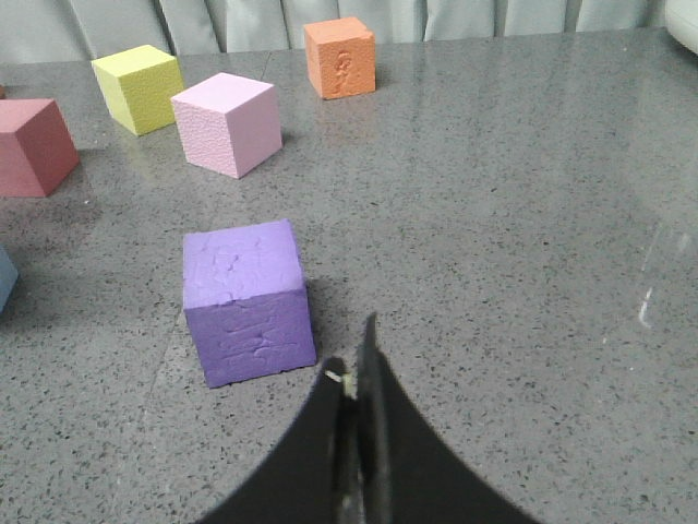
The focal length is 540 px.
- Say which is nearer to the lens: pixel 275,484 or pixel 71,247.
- Pixel 275,484
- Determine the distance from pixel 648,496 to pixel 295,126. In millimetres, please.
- ~412 mm
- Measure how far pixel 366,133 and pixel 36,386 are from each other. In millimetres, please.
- ~336 mm
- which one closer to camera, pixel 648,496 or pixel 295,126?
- Pixel 648,496
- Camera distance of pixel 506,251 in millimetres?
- ~360 mm
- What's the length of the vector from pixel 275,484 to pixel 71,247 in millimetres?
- ~377 mm
